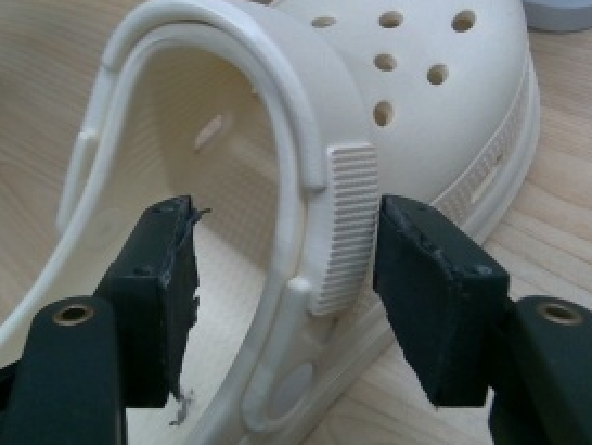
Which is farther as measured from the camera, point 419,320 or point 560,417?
point 419,320

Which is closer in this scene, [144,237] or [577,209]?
[144,237]

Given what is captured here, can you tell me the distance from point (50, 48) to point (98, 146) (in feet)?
0.614

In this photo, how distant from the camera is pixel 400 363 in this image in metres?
0.162

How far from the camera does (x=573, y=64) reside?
20.6cm

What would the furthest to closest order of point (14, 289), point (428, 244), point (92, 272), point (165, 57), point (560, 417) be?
point (14, 289)
point (92, 272)
point (165, 57)
point (428, 244)
point (560, 417)

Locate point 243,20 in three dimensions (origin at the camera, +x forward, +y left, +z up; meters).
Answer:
(0.091, 0.010, 0.040)

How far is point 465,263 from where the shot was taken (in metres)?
0.074

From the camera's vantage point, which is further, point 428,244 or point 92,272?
point 92,272

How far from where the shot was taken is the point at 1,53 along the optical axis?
29.4cm

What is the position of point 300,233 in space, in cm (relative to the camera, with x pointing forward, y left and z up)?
(9.3, -0.1, -0.2)

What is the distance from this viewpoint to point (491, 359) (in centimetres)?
7.6

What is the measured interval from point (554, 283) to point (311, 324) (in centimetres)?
10.7

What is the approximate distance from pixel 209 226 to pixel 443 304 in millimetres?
137

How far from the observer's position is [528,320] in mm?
69

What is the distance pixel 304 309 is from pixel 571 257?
11.8 centimetres

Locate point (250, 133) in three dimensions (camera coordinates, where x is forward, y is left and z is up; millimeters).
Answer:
(198, 20, 38)

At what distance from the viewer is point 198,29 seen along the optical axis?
3.97 inches

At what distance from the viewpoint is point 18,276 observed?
0.207m

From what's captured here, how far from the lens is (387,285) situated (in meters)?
0.094

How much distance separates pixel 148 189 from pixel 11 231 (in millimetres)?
100

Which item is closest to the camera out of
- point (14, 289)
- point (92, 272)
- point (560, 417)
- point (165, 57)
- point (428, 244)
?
point (560, 417)

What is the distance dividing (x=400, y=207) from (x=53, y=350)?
65mm
